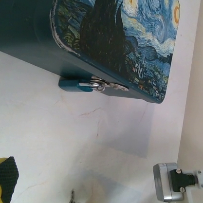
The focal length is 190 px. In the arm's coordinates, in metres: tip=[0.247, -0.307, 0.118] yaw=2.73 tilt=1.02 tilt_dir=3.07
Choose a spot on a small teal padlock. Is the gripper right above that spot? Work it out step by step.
Small teal padlock: at (76, 85)
Going straight down, the gripper lands at: (1, 130)
Error right in the image ≈ 0.058 m
Error up in the image ≈ 0.031 m
Image right, in the arm's axes = (cos(yaw), sin(yaw)) = (cos(2.73), sin(2.73)) = (-0.916, 0.400)
Image up, in the arm's axes = (-sin(yaw), cos(yaw)) = (-0.400, -0.916)
Move = error right × image right + error up × image up = 0.058 × (-0.916, 0.400) + 0.031 × (-0.400, -0.916) = (-0.066, -0.005) m
Target = tip + move = (0.247, -0.307) + (-0.066, -0.005) = (0.181, -0.312) m
Distance to move = √((-0.066)² + (-0.005)²) = 0.066 m
Lined up (within 0.02 m)? 0.066 ≥ 0.02, so no
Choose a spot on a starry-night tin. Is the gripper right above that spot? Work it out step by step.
Starry-night tin: at (111, 32)
Going straight down, the gripper lands at: (1, 130)
Error right in the image ≈ 0.042 m
Error up in the image ≈ 0.071 m
Image right, in the arm's axes = (cos(yaw), sin(yaw)) = (cos(2.73), sin(2.73)) = (-0.916, 0.400)
Image up, in the arm's axes = (-sin(yaw), cos(yaw)) = (-0.400, -0.916)
Move = error right × image right + error up × image up = 0.042 × (-0.916, 0.400) + 0.071 × (-0.400, -0.916) = (-0.067, -0.048) m
Target = tip + move = (0.247, -0.307) + (-0.067, -0.048) = (0.180, -0.355) m
Distance to move = √((-0.067)² + (-0.048)²) = 0.082 m
Lined up (within 0.02 m)? 0.082 ≥ 0.02, so no
